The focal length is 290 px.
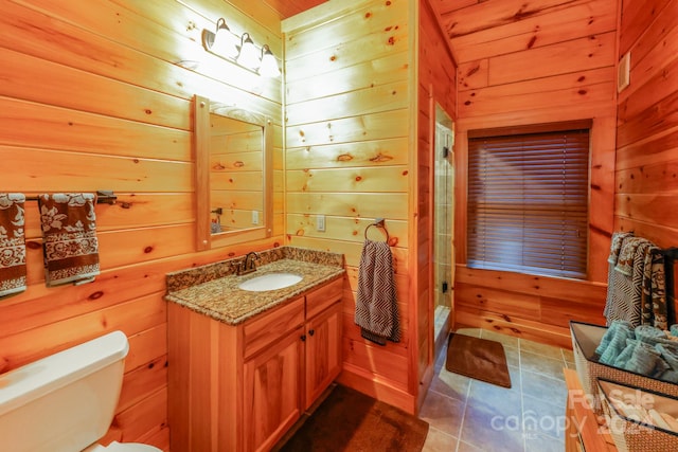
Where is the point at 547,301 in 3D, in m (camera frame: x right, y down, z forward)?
(1.83, 0.66, 2.56)

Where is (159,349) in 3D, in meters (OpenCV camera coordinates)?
(-0.89, 0.61, 1.43)

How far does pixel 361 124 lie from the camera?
6.09 ft

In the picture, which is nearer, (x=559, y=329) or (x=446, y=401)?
(x=446, y=401)

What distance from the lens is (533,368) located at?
2.24 m

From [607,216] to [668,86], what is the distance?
1.18 metres

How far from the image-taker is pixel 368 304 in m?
1.84

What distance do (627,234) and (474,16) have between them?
7.40 feet

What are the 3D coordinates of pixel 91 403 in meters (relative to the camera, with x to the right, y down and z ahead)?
(-0.89, 0.64, 1.05)

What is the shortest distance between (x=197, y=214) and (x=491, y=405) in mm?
2151

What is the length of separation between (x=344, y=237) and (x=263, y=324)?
84 cm

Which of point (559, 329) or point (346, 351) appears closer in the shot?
point (346, 351)

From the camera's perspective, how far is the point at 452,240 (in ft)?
9.34

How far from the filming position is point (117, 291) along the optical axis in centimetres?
128

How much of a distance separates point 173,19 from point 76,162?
2.81 ft

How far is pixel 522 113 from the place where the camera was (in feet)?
8.19

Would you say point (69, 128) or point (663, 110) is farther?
point (663, 110)

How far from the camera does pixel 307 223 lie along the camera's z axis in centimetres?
213

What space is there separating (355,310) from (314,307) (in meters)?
0.36

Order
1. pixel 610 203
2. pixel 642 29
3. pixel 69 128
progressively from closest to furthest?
pixel 69 128
pixel 642 29
pixel 610 203

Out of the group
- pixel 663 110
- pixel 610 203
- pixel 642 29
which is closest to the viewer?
pixel 663 110

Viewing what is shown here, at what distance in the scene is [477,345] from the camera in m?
2.57

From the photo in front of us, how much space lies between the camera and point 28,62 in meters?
1.03
